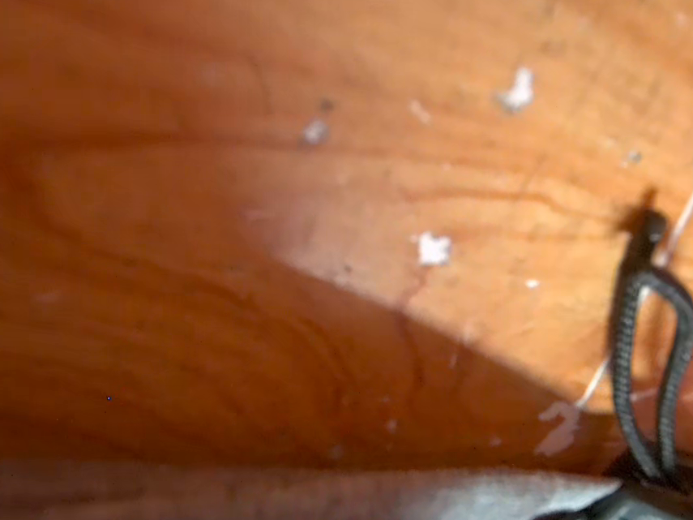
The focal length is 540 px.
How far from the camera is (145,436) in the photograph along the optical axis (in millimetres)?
61

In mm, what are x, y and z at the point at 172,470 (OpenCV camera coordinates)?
(-21, 24, 64)

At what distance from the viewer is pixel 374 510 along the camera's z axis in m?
0.077

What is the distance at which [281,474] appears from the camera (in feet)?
0.232

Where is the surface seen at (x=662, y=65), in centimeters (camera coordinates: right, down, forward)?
(3.8, -2.1, 6.6)

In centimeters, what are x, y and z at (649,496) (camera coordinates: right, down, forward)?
(6.1, 4.4, 10.1)

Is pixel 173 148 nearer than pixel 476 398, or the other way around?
pixel 173 148

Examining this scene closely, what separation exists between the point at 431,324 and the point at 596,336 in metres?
0.036

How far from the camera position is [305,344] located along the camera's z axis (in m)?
0.064

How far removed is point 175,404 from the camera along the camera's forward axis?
61mm

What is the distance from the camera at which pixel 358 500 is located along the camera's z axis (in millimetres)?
75

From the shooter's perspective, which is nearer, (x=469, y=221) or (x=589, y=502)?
(x=469, y=221)

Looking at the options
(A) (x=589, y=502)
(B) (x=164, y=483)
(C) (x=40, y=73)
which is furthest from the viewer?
(A) (x=589, y=502)

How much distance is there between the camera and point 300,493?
0.231 ft

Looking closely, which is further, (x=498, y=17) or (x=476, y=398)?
(x=476, y=398)

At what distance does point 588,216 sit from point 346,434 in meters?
0.043

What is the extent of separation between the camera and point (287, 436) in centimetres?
7.1

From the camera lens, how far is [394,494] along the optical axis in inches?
3.09

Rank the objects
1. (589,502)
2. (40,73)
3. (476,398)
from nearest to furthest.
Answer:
(40,73) → (476,398) → (589,502)

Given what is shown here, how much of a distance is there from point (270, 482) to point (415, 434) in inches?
0.96

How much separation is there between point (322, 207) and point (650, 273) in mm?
58

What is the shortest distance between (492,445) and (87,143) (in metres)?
0.077

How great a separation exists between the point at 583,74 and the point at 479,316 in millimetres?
30
